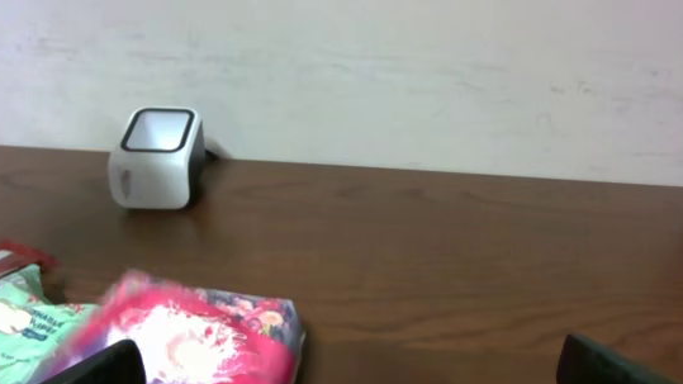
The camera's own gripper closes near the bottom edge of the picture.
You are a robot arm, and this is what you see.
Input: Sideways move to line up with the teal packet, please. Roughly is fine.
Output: Probably 22cm to the left.
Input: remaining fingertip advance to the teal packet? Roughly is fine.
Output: It's 14cm.
